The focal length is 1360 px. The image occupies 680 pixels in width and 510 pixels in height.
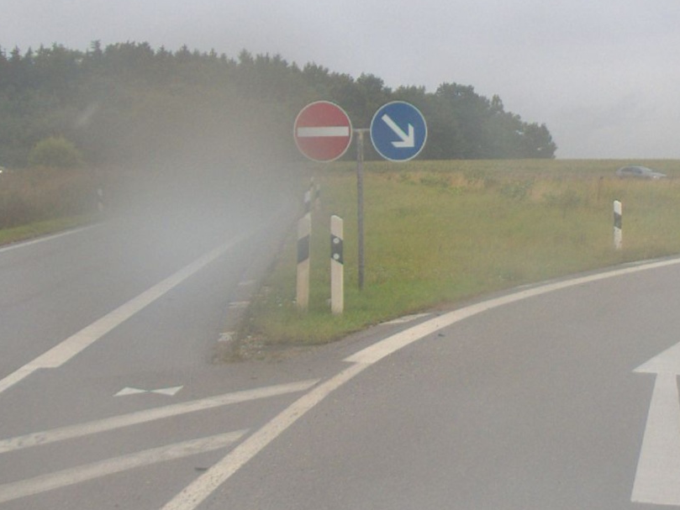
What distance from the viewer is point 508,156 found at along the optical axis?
17370mm

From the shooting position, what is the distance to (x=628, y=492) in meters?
6.65

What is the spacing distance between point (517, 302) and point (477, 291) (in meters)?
0.99

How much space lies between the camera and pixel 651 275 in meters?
20.5

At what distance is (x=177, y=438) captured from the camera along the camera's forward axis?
8.01 metres

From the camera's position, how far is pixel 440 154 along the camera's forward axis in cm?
1752

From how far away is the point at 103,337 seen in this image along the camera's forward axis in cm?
1309

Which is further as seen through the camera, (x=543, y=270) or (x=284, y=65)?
(x=543, y=270)

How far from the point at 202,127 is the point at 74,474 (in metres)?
10.6

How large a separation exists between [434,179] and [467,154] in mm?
522

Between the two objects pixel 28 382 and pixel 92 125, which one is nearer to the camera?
pixel 28 382

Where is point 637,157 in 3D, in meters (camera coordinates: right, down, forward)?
(3.78, -1.18, 17.01)

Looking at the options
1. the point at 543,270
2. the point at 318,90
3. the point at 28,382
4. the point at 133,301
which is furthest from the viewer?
the point at 543,270

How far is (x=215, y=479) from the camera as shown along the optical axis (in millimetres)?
7014

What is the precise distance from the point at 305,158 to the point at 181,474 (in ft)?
35.4

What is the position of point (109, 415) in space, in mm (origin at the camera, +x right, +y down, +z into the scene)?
(-1398, 938, 8717)

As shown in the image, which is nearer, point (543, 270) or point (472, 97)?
point (472, 97)

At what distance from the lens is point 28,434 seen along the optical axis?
826 centimetres

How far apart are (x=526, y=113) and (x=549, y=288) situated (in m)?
2.31

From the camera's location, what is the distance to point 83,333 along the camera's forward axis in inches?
530

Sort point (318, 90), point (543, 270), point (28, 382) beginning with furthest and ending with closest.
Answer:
point (543, 270) → point (318, 90) → point (28, 382)

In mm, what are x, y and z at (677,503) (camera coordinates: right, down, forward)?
(1607, 1143, 6409)

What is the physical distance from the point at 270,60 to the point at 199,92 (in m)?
0.95
